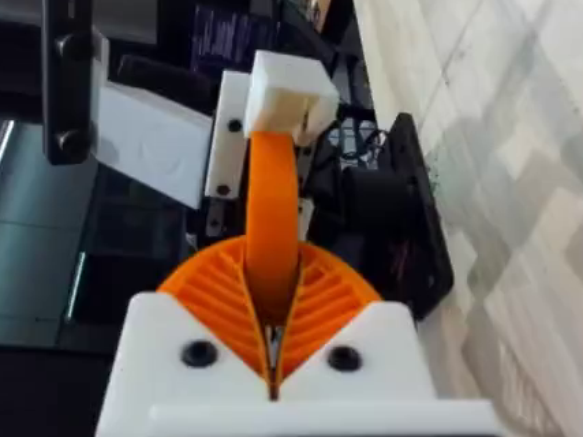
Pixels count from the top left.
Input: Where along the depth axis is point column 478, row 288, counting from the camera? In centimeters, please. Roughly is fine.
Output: Its depth is about 35 cm.
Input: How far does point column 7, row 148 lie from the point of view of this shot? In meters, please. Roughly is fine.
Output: I'd say 3.35 m.
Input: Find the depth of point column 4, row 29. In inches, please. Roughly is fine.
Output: About 125 in.
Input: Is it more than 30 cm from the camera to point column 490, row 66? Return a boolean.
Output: True
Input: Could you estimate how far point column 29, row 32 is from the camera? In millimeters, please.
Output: It's 3252 mm away.
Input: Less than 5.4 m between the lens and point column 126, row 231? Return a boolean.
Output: True
